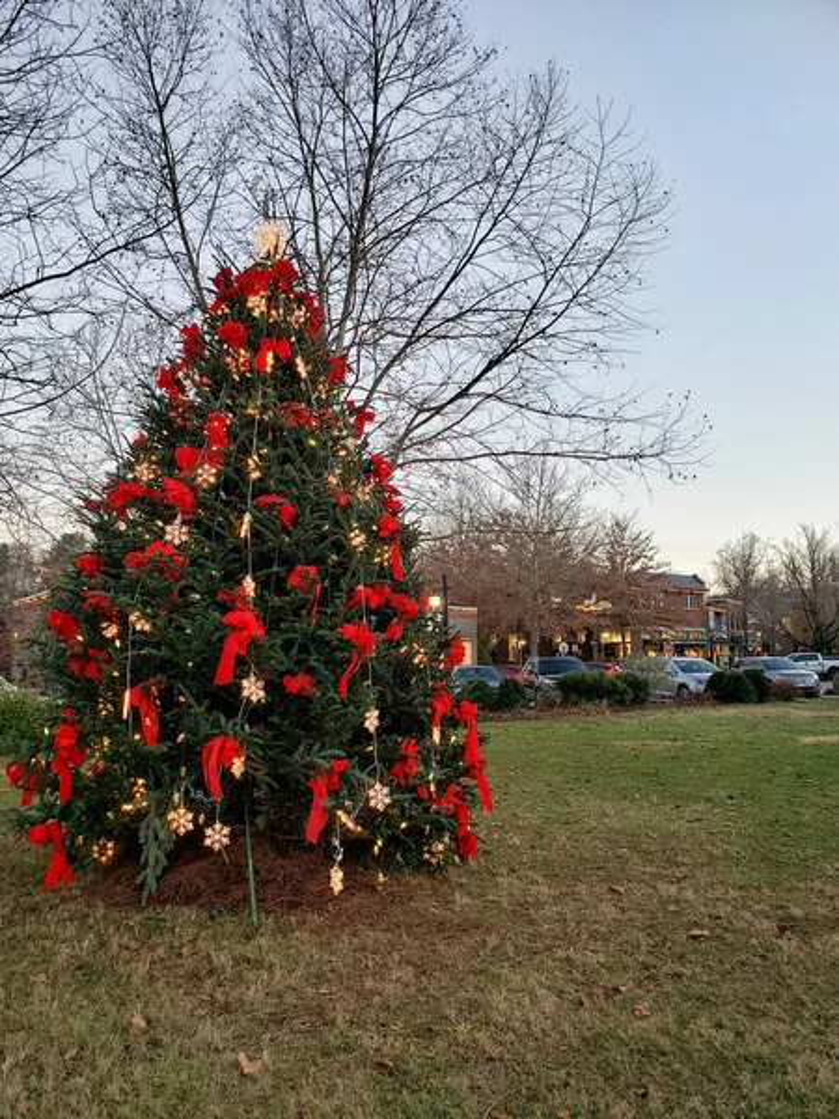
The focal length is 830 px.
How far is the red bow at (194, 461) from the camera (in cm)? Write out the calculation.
Edge pixels: (177, 465), (221, 454)
True span ≈ 25.0 cm
Span in pixels = √((221 - 177)² + (465 - 454)²) = 45 px
Depth = focal length · true span / span in pixels = 830 · 25.0 / 45 = 461.1 cm
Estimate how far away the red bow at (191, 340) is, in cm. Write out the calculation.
Edge pixels: (189, 325), (194, 360)
True span ≈ 22.5 cm
Span in pixels = √((194 - 189)² + (360 - 325)²) = 35 px
Depth = focal length · true span / span in pixels = 830 · 22.5 / 35 = 533.6 cm
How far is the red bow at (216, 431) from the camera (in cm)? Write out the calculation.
Edge pixels: (216, 412), (216, 449)
True span ≈ 20.5 cm
Span in pixels = 449 - 412 = 37 px
Depth = focal length · true span / span in pixels = 830 · 20.5 / 37 = 459.9 cm
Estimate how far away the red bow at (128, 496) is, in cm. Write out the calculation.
Edge pixels: (110, 508), (140, 483)
True span ≈ 21.8 cm
Span in pixels = √((140 - 110)² + (508 - 483)²) = 39 px
Depth = focal length · true span / span in pixels = 830 · 21.8 / 39 = 463.9 cm
